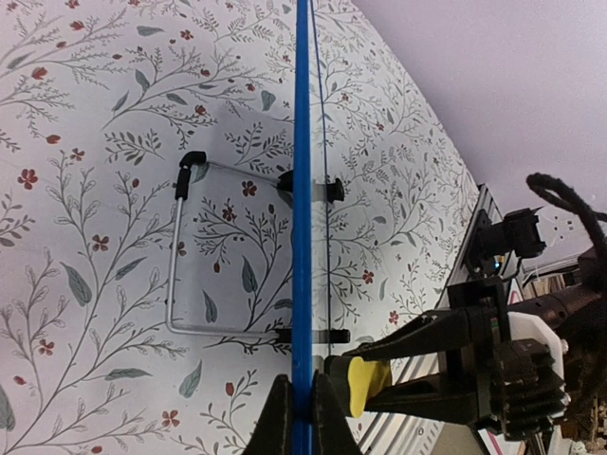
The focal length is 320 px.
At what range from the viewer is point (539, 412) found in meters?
0.08

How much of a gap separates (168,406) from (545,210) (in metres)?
0.60

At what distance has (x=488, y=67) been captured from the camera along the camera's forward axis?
1.854ft

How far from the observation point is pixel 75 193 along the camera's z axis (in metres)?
0.20

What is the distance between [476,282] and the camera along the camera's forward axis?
178 mm

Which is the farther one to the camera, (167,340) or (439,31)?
(439,31)

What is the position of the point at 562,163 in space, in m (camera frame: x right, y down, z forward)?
(0.613, -0.140, 0.576)

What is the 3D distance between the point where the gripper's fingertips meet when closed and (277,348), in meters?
0.18

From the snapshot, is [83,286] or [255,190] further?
[255,190]

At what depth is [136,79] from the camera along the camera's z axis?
261mm

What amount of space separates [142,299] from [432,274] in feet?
1.27

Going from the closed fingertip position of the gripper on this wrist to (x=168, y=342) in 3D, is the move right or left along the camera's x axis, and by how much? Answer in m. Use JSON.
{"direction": "left", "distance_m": 0.099}

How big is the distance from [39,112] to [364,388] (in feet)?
1.05

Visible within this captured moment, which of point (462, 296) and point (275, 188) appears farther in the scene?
point (275, 188)

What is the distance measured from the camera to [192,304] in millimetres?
237

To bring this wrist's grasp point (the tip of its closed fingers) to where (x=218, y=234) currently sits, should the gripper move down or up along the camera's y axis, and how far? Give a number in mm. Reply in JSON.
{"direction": "up", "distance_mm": 42}

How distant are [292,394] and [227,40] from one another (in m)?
0.39

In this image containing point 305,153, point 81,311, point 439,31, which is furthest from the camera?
point 439,31

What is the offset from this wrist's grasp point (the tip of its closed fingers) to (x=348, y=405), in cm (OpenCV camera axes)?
(2.7, 5.0, 6.7)

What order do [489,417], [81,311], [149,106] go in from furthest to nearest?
[149,106]
[81,311]
[489,417]

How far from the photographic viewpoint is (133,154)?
0.24 m

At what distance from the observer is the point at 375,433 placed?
29.7cm

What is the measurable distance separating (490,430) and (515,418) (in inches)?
3.94

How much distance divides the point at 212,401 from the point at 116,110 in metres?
0.26

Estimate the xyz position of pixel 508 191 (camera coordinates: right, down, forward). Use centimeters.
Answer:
(52.5, -8.1, 69.9)

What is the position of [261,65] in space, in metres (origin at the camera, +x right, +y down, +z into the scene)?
(-0.049, -0.195, 0.366)

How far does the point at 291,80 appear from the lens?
0.39 meters
